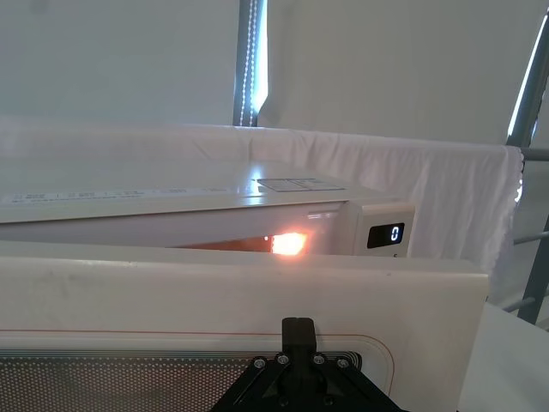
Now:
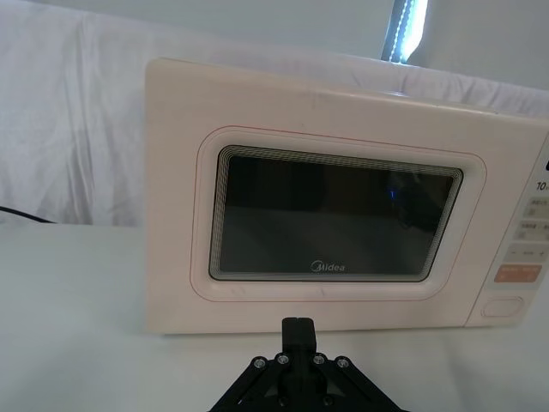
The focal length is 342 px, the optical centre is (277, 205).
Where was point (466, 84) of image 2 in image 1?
[309, 139]
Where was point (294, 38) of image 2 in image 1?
[137, 100]
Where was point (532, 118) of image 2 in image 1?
[344, 205]
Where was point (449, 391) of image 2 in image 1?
out of view
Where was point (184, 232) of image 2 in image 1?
out of view
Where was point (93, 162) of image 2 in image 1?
out of view
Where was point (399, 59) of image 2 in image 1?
[250, 114]
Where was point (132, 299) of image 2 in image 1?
out of view
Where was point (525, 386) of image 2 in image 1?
out of view
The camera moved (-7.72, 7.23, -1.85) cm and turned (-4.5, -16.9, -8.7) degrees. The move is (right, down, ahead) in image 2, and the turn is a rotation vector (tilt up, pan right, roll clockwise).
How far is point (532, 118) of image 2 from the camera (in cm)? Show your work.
In image 1: (344, 205)
Lens distortion: small
Corrected for the turn = (344, 205) rotated by (4.5, 16.9, 8.7) degrees = (460, 196)
Disparity in y = 196 - 118 = 78 px
Pixels from centre = 196 - 205 = -9 px
Depth = (focal length * move down - pixels from centre * move ahead) / disparity = (342 * 7.23 - (-9) * (-1.85)) / 78 = (2472.66 - 16.65) / 78 = 2456.01 / 78 = 31.5 cm
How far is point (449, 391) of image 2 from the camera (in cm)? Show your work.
In image 1: out of view, so can't triangulate
Depth: about 31.6 cm
